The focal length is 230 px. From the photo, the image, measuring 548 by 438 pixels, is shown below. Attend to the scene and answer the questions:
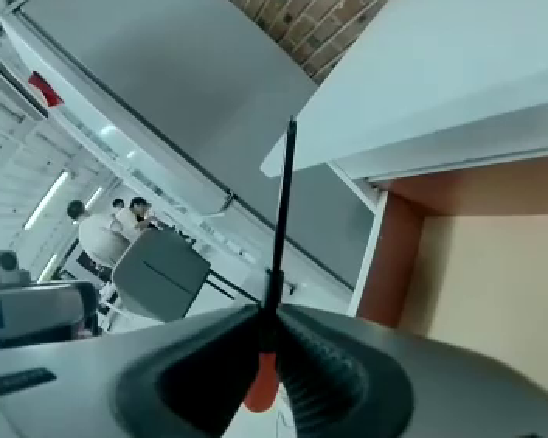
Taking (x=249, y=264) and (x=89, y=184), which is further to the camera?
(x=89, y=184)

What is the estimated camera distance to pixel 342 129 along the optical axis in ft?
0.509

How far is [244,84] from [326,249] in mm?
564

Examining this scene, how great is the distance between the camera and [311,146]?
0.180 m

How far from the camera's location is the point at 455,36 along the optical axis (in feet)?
0.341

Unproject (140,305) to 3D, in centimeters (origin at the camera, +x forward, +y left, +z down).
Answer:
(99.4, 61.8, 41.9)

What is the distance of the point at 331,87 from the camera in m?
0.255

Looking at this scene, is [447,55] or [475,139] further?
[475,139]

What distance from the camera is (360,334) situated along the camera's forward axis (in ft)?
0.270

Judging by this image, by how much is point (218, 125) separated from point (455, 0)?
21.52 inches

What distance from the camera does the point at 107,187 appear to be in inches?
165.53

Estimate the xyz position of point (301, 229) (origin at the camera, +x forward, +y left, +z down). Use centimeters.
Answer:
(69.4, -8.3, 3.1)

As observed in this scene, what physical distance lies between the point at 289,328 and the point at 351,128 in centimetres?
12.5

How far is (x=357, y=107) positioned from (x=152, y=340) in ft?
0.601

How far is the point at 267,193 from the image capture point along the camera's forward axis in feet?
2.098

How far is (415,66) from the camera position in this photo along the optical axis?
12.6 centimetres

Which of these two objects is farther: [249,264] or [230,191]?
[249,264]
